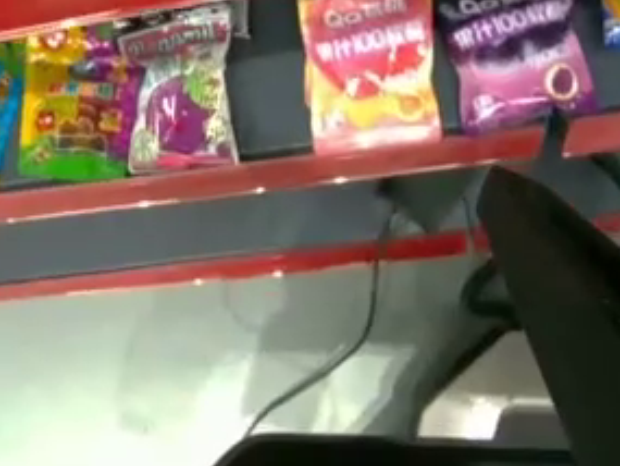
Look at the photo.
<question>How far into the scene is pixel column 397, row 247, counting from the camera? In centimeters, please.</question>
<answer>108.1 cm</answer>
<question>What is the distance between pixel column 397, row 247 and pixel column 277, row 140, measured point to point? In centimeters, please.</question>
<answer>44.1 cm</answer>
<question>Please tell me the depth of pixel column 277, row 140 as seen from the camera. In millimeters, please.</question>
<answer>681 mm</answer>
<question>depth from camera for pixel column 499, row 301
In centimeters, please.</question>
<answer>115.5 cm</answer>
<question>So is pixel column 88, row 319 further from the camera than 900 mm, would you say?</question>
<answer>yes</answer>
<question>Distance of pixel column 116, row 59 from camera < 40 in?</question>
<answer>yes</answer>
